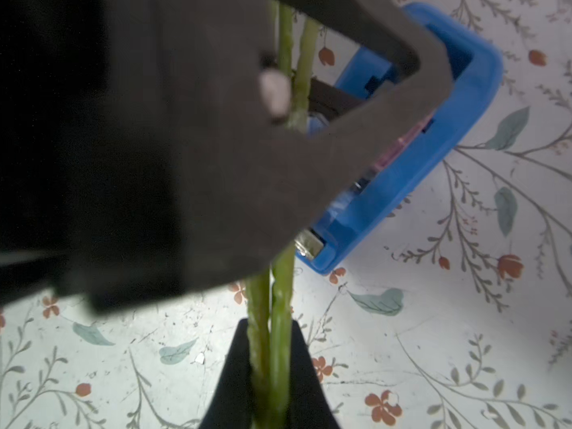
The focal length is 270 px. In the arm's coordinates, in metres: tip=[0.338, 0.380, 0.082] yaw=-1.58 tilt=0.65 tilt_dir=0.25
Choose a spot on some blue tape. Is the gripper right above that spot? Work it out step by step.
Blue tape: at (427, 148)
Going straight down, the gripper lands at: (270, 336)
Error right in the image ≈ 0.060 m
Error up in the image ≈ 0.065 m
Image right, in the arm's axes = (cos(yaw), sin(yaw)) = (cos(-1.58), sin(-1.58)) = (-0.009, -1.000)
Image up, in the arm's axes = (-sin(yaw), cos(yaw)) = (1.000, -0.009)
Move = error right × image right + error up × image up = 0.060 × (-0.009, -1.000) + 0.065 × (1.000, -0.009) = (0.064, -0.061) m
New position = tip + move = (0.338, 0.380) + (0.064, -0.061) = (0.402, 0.319) m
Distance to move = √(0.064² + (-0.061)²) = 0.088 m
Lined up (within 0.02 m)? 0.088 ≥ 0.02, so no
